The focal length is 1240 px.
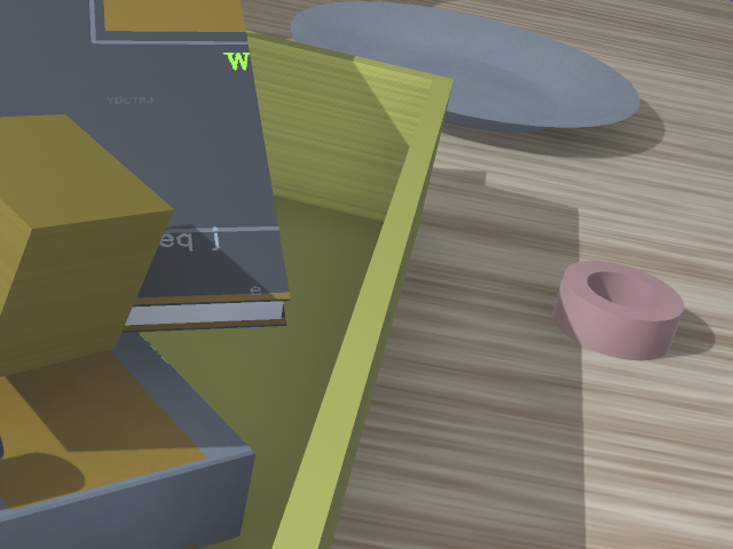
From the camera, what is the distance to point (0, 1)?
1.439ft

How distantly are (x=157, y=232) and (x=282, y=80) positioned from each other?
0.244 metres

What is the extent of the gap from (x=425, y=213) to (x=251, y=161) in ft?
0.699

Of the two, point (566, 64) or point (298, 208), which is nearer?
point (298, 208)

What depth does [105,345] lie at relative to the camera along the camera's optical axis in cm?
34.2

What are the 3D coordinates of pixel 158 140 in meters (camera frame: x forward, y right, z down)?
(0.405, -0.068, -0.044)

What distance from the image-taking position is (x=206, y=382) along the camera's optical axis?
43.0cm

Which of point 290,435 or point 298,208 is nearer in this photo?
point 290,435

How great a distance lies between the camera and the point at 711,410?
19.26 inches

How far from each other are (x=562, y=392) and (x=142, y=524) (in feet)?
0.656

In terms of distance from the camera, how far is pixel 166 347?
446 millimetres

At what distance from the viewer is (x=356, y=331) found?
335 mm

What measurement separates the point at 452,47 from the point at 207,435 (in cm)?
55.2

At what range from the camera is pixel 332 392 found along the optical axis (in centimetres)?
30.5

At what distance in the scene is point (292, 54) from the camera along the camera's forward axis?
552mm

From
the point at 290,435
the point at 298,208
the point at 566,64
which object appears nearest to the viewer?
the point at 290,435

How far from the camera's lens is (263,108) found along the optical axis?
1.854ft

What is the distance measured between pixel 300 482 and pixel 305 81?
1.035ft

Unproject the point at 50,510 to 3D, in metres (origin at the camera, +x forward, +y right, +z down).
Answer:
(0.310, -0.079, 0.059)

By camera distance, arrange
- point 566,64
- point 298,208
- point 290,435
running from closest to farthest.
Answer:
point 290,435 → point 298,208 → point 566,64

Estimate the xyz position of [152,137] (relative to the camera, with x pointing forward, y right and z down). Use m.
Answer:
(0.405, -0.070, -0.045)

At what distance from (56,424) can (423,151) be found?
0.187 meters
